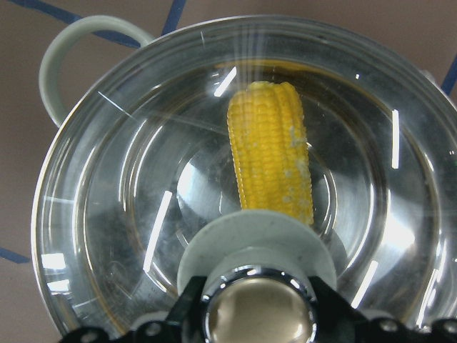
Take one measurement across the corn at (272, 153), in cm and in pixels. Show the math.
Actual size ≈ 4.9 cm
Endpoints: (232, 158), (307, 150)
Size in the image = √((307 - 232)² + (158 - 150)²) = 75 px
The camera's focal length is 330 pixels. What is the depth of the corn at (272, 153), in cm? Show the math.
Distance = focal length · actual size / size in the image = 330 · 4.9 / 75 = 21.6 cm
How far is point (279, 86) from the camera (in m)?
0.207
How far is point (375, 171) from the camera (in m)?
0.237
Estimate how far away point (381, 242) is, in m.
0.242
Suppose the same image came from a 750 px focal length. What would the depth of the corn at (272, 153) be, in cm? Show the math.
Distance = focal length · actual size / size in the image = 750 · 4.9 / 75 = 49.0 cm
